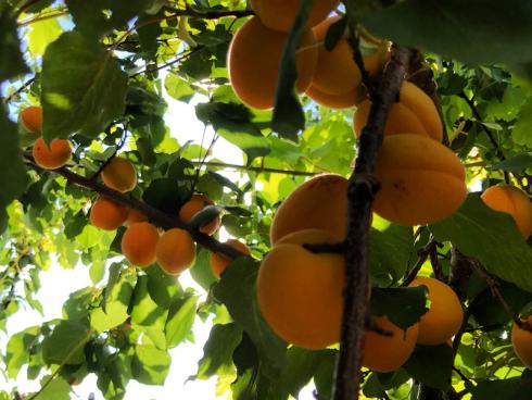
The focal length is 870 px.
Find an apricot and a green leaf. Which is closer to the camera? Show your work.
Apricot: pixel (302, 292), depth ≈ 37.2 cm
Green leaf: pixel (250, 312), depth ≈ 44.3 cm
Depths: 37.2 < 44.3
Closer: apricot
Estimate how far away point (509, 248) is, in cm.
48.4
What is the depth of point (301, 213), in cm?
42.0
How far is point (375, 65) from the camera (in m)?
0.454
